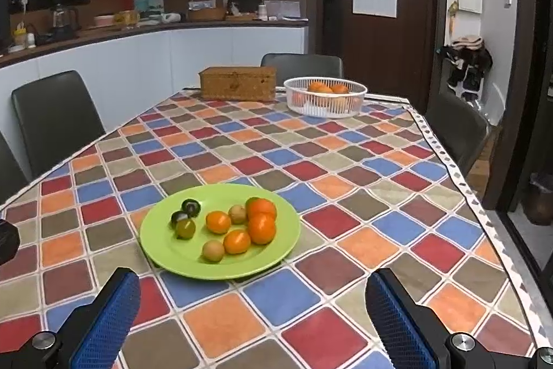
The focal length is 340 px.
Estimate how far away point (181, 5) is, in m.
2.26
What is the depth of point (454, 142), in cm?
72.3
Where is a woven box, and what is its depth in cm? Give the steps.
Location: (222, 81)
Edges: (200, 82), (275, 84)
Size in pixels = √((275 − 200)² + (84 − 82)²) = 75 px
True size ≈ 25.6 cm
Depth = focal length × true size / size in pixels = 340 × 25.6 / 75 = 116.1 cm
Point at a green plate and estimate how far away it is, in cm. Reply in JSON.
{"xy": [176, 255], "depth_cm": 41.7}
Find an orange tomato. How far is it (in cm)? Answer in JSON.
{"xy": [219, 223], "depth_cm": 45.7}
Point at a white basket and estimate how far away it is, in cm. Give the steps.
Location: (301, 101)
Edges: (286, 94), (363, 100)
Size in pixels = √((363 − 286)² + (100 − 94)²) = 77 px
True size ≈ 22.8 cm
Depth = focal length × true size / size in pixels = 340 × 22.8 / 77 = 100.7 cm
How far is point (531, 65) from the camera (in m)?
1.34
